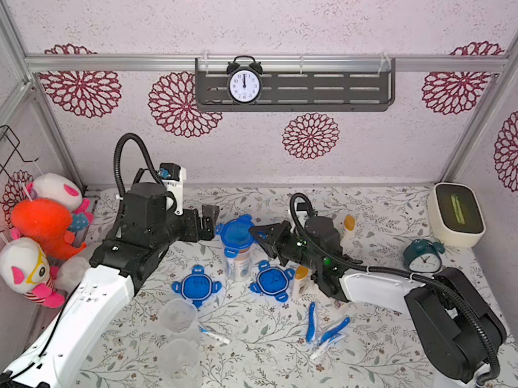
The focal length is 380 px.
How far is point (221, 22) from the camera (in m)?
0.892
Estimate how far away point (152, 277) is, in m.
1.030
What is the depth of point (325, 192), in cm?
123.6
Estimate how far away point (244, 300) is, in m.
0.984
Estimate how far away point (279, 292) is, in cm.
99.4
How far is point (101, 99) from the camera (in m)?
1.040
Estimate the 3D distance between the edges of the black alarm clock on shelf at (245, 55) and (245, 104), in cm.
12.1
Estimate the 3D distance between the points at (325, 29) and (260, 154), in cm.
41.1
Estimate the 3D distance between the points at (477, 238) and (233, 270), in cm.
67.4
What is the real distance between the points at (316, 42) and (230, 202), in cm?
51.3
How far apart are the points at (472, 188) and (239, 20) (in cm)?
81.7
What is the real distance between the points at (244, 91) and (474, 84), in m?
0.622
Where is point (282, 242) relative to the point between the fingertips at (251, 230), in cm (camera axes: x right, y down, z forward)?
6.6, 2.6, -7.9
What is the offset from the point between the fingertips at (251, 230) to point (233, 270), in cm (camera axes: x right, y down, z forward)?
-4.3, 10.3, 6.9
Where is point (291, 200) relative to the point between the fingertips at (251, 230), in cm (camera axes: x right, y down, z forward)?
8.1, -6.4, -11.3
